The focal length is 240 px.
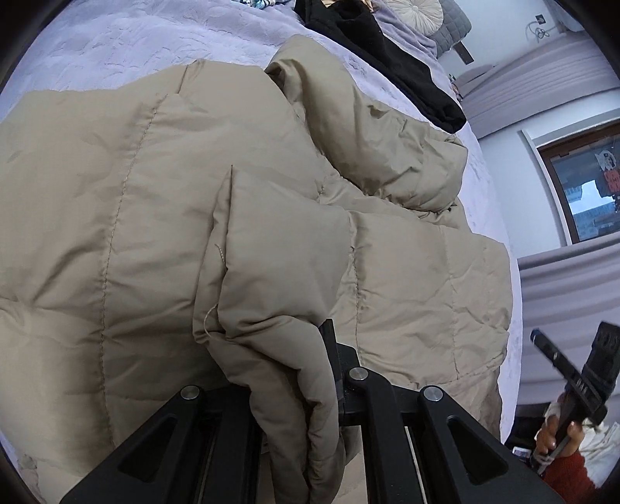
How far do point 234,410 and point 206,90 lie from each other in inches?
5.81

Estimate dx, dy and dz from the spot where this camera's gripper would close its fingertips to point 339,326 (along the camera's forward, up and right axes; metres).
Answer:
(0.004, -0.001, 0.016)

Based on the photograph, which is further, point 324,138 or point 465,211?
point 465,211

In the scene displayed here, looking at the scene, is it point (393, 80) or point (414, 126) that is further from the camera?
point (393, 80)

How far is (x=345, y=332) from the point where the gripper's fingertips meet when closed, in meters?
0.02

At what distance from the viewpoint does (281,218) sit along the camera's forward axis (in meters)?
0.10

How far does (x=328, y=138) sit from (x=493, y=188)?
0.80m

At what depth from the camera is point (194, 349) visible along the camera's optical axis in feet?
0.29

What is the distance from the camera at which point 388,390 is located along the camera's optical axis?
7.0 cm

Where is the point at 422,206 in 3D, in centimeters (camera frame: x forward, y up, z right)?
(20.6, 5.4, 10.5)

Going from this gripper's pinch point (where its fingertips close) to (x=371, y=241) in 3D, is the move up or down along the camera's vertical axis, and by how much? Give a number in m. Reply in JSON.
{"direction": "up", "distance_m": 0.049}

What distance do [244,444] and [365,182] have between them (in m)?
0.17

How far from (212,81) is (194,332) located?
130 mm

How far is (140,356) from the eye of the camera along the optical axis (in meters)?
0.07

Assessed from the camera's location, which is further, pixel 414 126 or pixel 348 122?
pixel 414 126

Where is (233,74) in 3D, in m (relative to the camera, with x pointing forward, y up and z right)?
(0.105, 0.114, -0.048)

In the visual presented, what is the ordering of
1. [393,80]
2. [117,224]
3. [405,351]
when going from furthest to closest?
[393,80], [405,351], [117,224]

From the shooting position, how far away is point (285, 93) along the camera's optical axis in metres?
0.13

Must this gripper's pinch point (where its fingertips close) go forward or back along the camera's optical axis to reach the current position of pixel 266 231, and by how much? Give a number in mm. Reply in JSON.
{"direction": "back", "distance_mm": 42}

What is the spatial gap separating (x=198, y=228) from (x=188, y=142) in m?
0.04

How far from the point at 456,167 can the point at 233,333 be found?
0.845ft

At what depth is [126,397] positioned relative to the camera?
0.06m

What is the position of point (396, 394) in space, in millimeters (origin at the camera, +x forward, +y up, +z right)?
(73, -47, 30)

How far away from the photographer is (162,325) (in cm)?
7.5

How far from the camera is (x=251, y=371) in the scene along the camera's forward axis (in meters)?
0.07

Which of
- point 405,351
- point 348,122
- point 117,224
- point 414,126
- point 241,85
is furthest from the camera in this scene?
point 414,126

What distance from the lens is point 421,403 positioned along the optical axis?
64 mm
